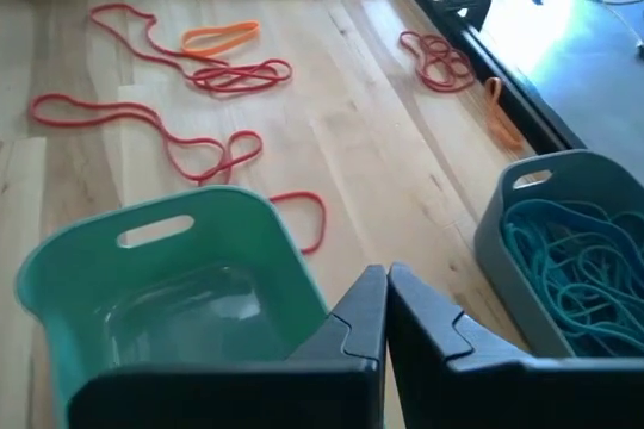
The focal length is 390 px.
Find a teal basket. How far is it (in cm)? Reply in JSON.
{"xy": [200, 297], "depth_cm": 20.7}
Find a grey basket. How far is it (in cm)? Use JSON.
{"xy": [590, 179], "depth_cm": 25.7}
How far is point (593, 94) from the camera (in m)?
2.061
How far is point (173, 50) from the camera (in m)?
0.324
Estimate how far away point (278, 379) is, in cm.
3.4
